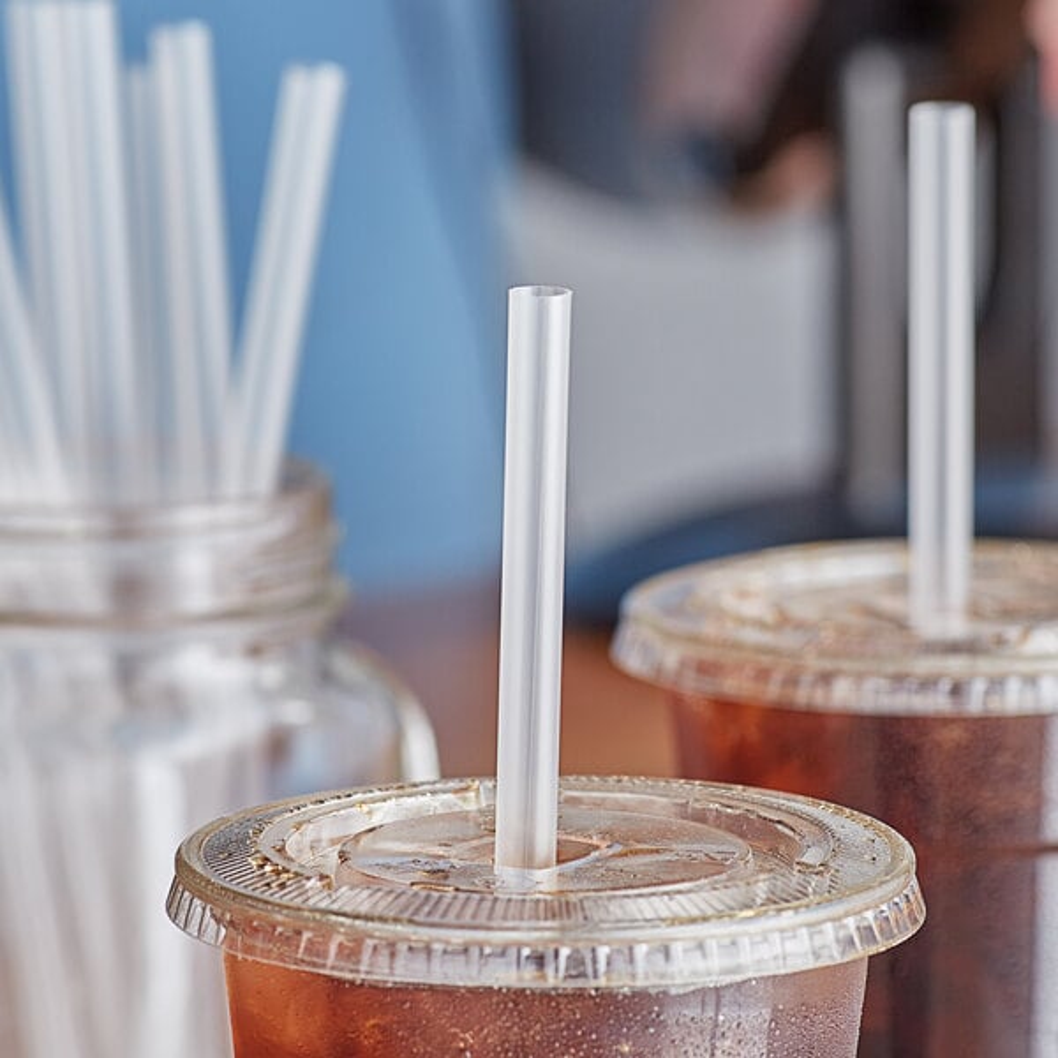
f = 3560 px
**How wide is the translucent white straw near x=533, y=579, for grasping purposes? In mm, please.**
7mm.

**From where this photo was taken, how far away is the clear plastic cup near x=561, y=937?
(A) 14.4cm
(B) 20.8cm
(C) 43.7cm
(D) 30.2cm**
C

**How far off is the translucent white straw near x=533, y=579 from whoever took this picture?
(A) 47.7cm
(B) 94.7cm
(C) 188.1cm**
A

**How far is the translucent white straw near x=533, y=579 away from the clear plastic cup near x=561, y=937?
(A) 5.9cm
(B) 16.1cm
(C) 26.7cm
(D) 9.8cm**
A

